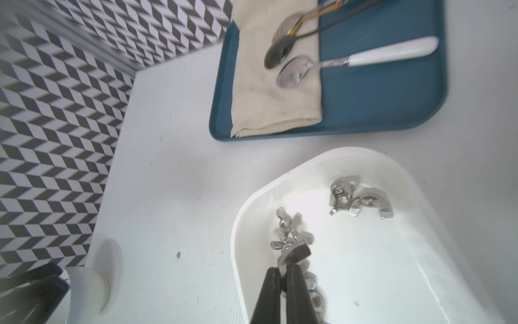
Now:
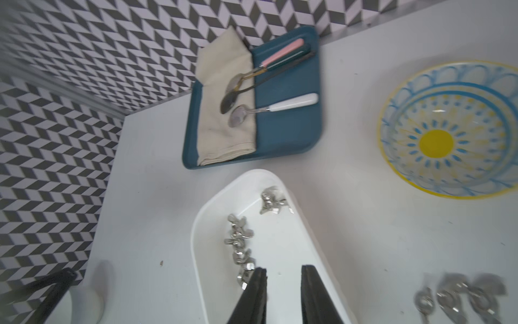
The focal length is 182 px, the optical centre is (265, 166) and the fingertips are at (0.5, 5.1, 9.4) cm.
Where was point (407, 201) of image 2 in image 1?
out of view
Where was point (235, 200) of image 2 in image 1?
[290, 191]
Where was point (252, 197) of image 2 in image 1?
[316, 188]
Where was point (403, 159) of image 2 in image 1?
out of view
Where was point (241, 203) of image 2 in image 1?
[296, 195]
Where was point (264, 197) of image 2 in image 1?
[336, 191]
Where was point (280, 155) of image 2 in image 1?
[361, 130]
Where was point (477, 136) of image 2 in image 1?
out of view
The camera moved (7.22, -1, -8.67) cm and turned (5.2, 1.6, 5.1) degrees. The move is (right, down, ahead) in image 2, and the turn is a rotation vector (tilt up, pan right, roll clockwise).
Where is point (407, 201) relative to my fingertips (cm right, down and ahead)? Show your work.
Match in image 1: out of view, so can't triangulate
Depth: about 20.4 cm
Right of the camera: about 15.9 cm
Down from the camera: about 3.7 cm
From the fingertips = (right, down, depth) - fingertips = (15.9, 3.7, 20.4) - (0.5, 5.1, 9.4) = (15.4, -1.4, 11.0) cm
Would the fingertips close on that exact spot? no
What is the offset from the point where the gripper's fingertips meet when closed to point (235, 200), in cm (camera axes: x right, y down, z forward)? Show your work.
Match in image 1: (290, 191)
Lens distortion: small
With the camera's turn undone = (290, 191) rotated by (-5.2, -1.6, -5.1) degrees = (288, 206)
Shift in x = 288 - 235 = 53 px
Pixels from centre = 288 - 265 = 23 px
Depth = (focal length * move right - pixels from centre * move ahead) / shift = (182 * 7.22 - 23 * (-8.67)) / 53 = (1314.04 - (-199.41)) / 53 = 1513.45 / 53 = 28.6 cm
Right of the camera: about -4.6 cm
Down from the camera: about 5.0 cm
From the fingertips = (right, down, depth) - fingertips = (-4.6, 5.0, 28.6) - (0.5, 5.1, 9.4) = (-5.1, -0.1, 19.2) cm
Would the fingertips close on that exact spot? no
